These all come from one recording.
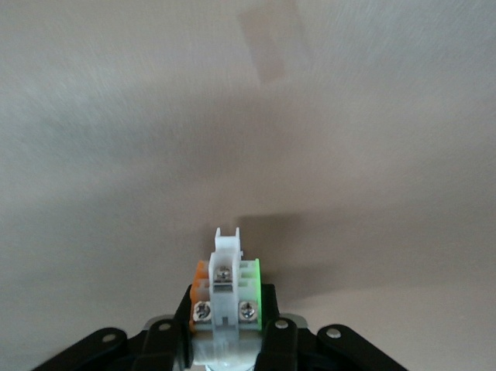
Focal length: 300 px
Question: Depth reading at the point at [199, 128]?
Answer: about 13.2 centimeters

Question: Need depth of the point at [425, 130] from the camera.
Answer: about 12.7 centimeters

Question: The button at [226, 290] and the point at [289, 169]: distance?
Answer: about 5.9 centimeters

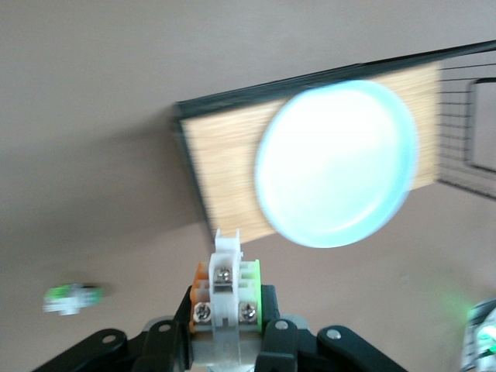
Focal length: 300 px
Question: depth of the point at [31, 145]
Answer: about 39.6 centimeters

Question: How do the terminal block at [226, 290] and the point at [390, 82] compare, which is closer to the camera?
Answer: the terminal block at [226, 290]

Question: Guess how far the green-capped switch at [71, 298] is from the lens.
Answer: about 44.1 centimeters

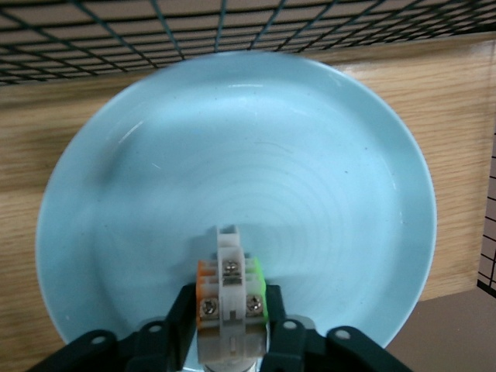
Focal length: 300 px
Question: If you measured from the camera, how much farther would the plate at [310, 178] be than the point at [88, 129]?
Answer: about 3.7 centimeters

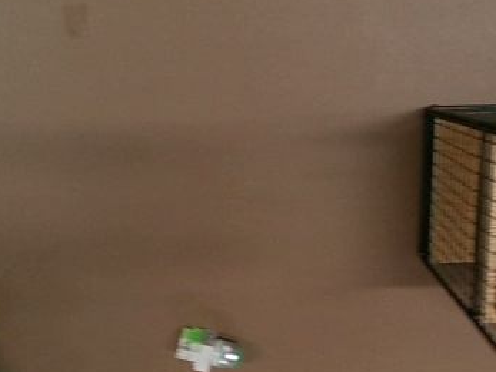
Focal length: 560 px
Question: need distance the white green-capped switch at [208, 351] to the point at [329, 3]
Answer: about 35.8 centimeters

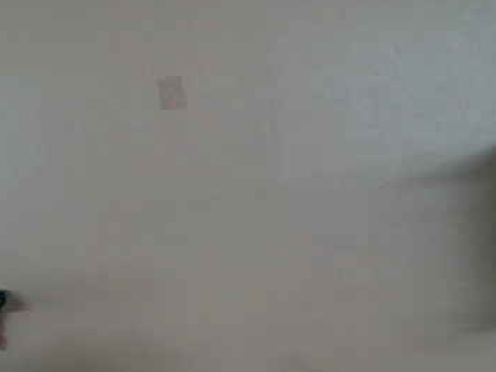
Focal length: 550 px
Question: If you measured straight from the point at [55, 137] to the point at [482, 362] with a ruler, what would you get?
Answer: about 47.8 centimeters

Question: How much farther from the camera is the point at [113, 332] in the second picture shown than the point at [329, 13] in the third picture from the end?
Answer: 2.7 centimeters

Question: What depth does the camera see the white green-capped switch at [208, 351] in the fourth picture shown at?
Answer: about 55.8 centimeters

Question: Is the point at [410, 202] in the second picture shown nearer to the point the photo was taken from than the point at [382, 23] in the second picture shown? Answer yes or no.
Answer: no

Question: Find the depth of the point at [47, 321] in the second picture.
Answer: about 47.7 centimeters

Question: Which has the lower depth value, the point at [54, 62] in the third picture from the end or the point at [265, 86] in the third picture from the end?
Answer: the point at [54, 62] in the third picture from the end

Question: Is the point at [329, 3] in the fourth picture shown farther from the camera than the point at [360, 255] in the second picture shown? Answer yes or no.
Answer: no

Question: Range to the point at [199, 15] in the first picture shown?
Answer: about 11.6 centimeters

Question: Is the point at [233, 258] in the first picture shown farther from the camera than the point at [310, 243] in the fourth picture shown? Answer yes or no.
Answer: no

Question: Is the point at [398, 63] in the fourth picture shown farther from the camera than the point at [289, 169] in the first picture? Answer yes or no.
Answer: yes

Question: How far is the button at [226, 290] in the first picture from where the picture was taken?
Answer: about 11.3 centimeters

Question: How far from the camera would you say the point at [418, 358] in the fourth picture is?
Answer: about 58.7 centimeters

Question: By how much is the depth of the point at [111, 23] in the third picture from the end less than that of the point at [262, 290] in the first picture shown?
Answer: 8.0 centimeters

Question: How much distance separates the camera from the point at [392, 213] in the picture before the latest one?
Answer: about 55.5 centimeters

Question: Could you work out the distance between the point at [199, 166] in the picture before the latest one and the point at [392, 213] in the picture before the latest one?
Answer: about 20.0 centimeters

